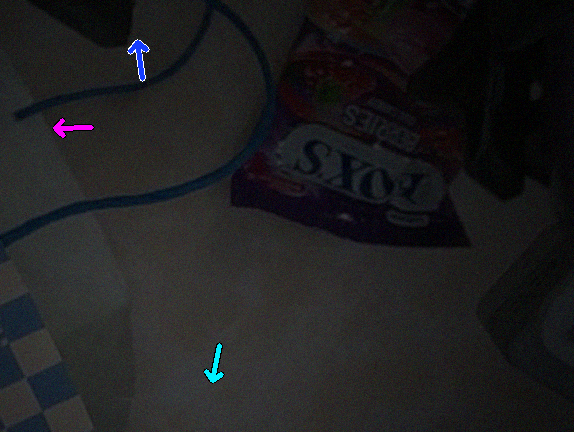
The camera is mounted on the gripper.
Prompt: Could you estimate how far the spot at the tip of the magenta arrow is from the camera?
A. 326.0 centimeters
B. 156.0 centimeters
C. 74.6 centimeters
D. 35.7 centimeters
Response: D. 35.7 centimeters

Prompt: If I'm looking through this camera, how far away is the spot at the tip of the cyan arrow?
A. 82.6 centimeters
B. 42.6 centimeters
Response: B. 42.6 centimeters

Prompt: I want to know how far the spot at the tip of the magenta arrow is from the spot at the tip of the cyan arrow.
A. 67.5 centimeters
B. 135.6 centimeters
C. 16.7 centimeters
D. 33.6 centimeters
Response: C. 16.7 centimeters

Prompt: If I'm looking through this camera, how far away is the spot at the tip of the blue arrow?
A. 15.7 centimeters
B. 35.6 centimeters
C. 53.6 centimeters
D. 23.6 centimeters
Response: B. 35.6 centimeters

